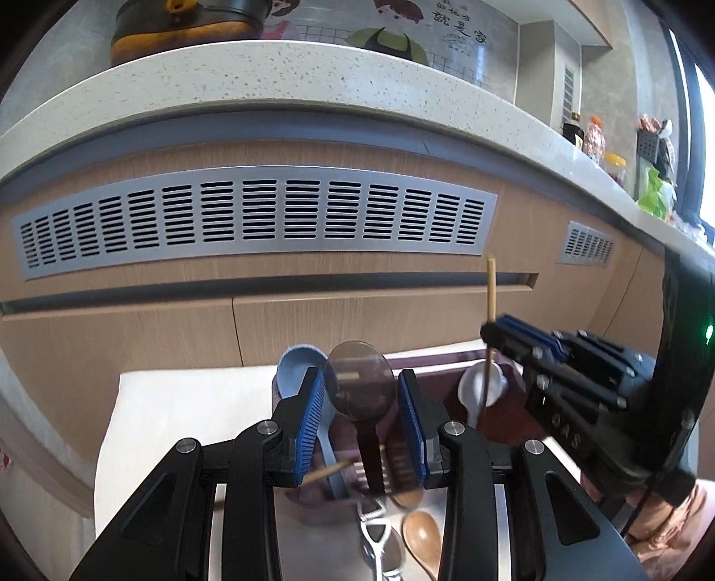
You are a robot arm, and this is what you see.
Between the maroon holder at x=451, y=379 and the wooden spoon at x=422, y=534, the distance is 13 centimeters.
Between the long grey vent at x=255, y=221 and the blue spoon at x=297, y=366, the distance is 14 centimeters.
Between the spot at x=391, y=209 and the peeler at x=376, y=536, the distance is 28 centimeters.
Between the spot at x=212, y=210 and the white worktop at x=188, y=410, the distance is 20 centimeters.
